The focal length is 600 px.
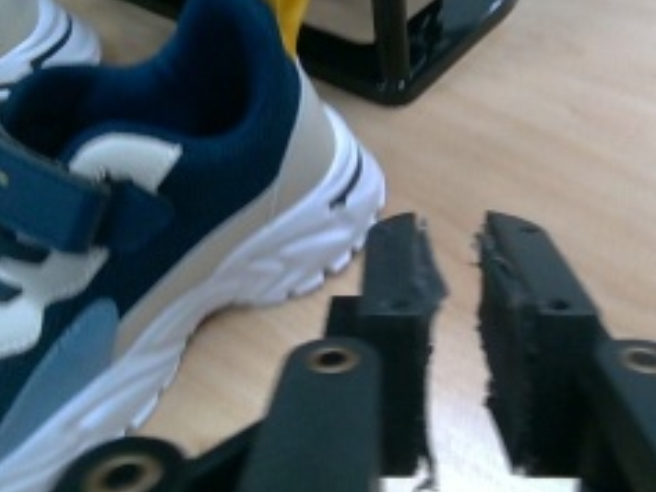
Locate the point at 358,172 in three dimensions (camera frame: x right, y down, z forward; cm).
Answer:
(1.3, -3.0, 24.2)

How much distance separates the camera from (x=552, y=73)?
31.4cm

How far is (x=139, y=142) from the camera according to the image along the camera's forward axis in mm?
177

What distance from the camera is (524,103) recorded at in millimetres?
302

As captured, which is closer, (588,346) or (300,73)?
(588,346)

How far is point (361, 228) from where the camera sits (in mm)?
246

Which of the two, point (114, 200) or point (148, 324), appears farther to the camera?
point (148, 324)

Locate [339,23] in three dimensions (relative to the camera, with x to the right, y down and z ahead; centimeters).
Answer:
(0.8, -13.9, 37.3)

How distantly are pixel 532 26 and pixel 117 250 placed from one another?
0.913 ft

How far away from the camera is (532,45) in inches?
13.08

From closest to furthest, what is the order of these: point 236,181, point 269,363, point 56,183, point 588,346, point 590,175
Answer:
point 588,346 < point 56,183 < point 236,181 < point 269,363 < point 590,175

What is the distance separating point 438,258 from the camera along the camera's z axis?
24.5 centimetres

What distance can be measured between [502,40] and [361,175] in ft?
0.53

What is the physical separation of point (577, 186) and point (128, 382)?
19.9cm

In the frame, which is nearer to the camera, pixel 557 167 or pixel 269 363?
pixel 269 363

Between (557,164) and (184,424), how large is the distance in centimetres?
19.4

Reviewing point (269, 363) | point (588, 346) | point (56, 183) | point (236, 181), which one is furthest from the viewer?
point (269, 363)

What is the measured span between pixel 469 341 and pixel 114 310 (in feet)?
0.40

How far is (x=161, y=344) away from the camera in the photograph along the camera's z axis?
21.8cm

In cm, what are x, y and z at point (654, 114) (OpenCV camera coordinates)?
(16.4, -6.6, 28.2)

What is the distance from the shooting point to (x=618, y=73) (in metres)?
0.31

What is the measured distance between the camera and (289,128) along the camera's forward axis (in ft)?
0.67
